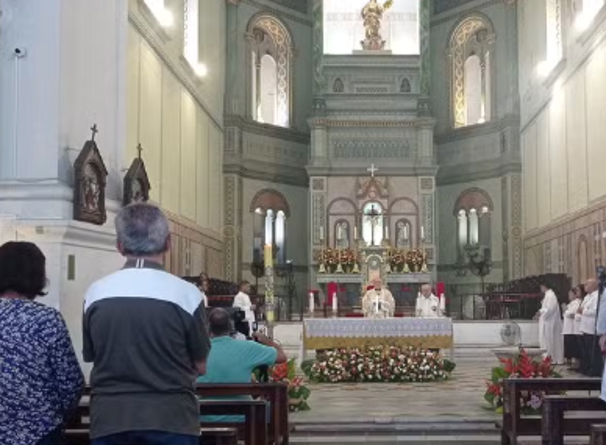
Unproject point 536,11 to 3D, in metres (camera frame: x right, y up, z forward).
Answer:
(6.35, 5.73, 22.21)

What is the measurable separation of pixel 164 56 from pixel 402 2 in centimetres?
1318

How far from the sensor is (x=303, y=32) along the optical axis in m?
28.1

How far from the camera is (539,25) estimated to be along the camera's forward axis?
72.0ft

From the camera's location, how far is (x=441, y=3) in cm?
2802

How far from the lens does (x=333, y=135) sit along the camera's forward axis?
25.8 m

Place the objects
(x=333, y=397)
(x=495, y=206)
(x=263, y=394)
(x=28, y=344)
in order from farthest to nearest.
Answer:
(x=495, y=206) > (x=333, y=397) > (x=263, y=394) > (x=28, y=344)

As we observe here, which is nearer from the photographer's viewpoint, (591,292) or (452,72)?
(591,292)

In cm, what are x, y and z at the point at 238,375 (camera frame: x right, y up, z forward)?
(-43, -103, 557)

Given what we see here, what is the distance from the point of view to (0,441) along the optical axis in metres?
3.18

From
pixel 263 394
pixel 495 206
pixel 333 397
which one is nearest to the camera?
pixel 263 394

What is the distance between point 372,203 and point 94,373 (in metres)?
22.3

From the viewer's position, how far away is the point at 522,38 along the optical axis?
24.3 m

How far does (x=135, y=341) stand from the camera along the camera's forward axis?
312 centimetres

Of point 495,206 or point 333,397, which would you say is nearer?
point 333,397

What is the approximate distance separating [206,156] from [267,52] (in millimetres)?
6424

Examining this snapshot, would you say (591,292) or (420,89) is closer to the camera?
(591,292)

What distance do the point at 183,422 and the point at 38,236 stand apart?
8.47m

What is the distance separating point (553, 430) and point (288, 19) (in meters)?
24.2

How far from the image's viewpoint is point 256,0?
26.5m

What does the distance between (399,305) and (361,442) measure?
50.2 ft

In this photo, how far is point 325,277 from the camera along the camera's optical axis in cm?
2218

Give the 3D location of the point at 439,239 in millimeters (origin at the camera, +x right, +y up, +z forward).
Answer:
(4440, -555, 26525)
